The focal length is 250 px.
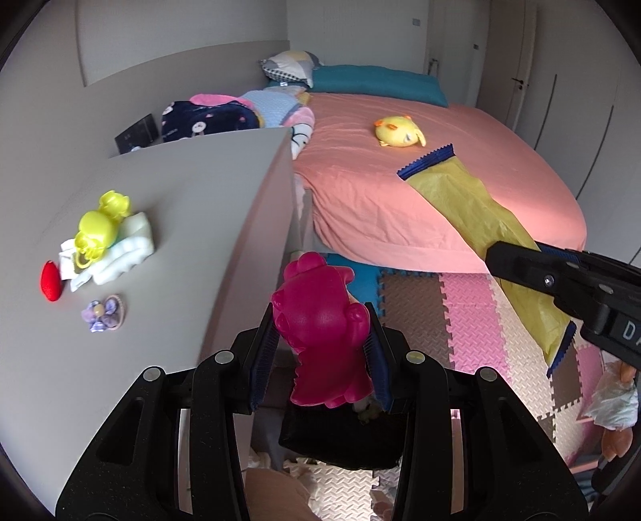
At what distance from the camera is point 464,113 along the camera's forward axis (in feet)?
4.815

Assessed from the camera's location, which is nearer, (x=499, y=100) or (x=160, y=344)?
(x=160, y=344)

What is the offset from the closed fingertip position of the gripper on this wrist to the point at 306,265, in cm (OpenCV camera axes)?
(-0.6, -3.0, -2.5)

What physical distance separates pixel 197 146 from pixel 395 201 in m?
0.651

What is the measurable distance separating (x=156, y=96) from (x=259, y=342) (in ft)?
2.835

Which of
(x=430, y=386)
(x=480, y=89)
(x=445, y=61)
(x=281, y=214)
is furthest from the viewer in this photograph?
(x=445, y=61)

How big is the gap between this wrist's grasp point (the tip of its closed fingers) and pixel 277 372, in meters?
0.786

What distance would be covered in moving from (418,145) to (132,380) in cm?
115.6

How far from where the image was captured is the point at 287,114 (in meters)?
0.910

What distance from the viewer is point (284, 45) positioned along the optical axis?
72.16 inches

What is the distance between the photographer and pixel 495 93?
6.352 ft

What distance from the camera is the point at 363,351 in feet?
0.301

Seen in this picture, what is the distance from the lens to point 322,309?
0.294 feet

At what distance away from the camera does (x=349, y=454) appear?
526 millimetres

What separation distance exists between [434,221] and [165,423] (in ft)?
3.066

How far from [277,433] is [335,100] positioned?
1.818m

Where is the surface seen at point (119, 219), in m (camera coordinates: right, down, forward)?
(-0.194, -0.035, 0.176)

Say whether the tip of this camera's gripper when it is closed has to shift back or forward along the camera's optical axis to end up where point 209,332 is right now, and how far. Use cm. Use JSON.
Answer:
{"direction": "forward", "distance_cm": 3.1}

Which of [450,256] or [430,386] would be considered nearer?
[430,386]

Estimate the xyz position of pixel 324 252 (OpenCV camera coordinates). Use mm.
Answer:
(11, -15, 1050)

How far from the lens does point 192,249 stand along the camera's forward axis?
208 millimetres

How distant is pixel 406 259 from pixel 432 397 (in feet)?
3.256

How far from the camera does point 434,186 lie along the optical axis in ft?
0.421

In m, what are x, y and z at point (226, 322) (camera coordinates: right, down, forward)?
(-0.080, 0.055, 0.190)

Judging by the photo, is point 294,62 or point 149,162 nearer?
point 149,162

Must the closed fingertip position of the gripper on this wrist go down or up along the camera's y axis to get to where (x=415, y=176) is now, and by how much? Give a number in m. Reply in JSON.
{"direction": "up", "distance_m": 0.082}

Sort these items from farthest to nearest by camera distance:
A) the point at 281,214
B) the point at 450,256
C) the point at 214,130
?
the point at 450,256 → the point at 214,130 → the point at 281,214
